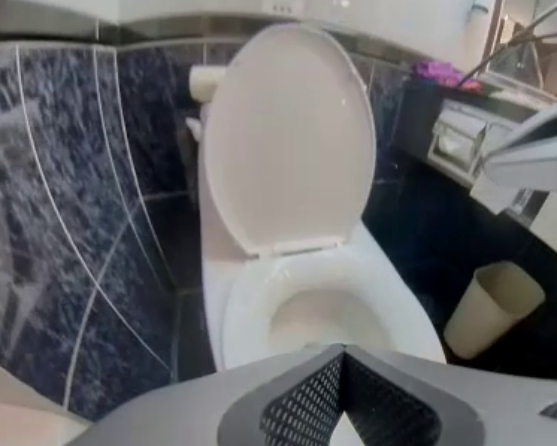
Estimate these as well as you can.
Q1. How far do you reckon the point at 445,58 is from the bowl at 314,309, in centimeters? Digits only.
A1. 91

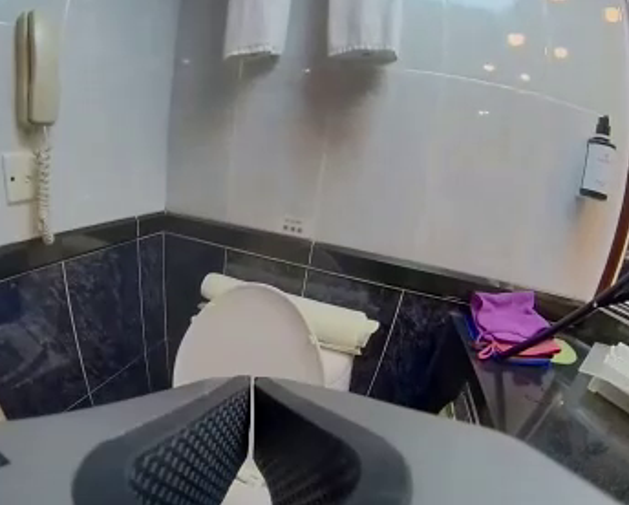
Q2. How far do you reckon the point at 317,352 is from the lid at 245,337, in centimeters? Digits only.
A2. 15

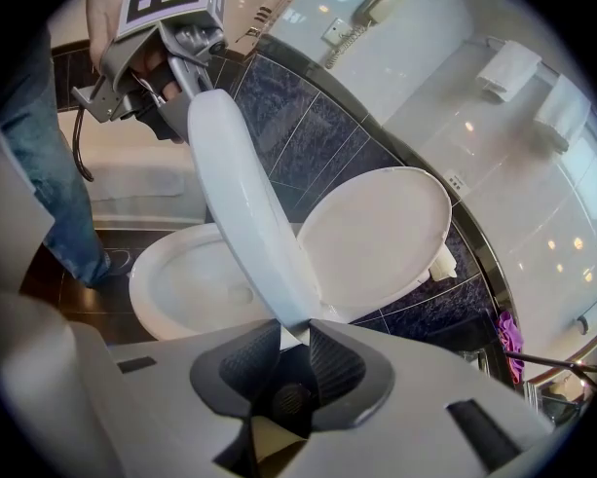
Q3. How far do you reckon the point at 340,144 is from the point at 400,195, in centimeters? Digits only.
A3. 40

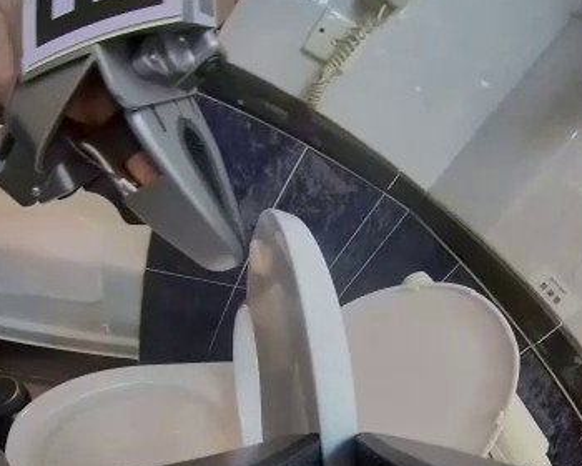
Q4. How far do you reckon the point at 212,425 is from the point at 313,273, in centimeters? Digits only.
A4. 47

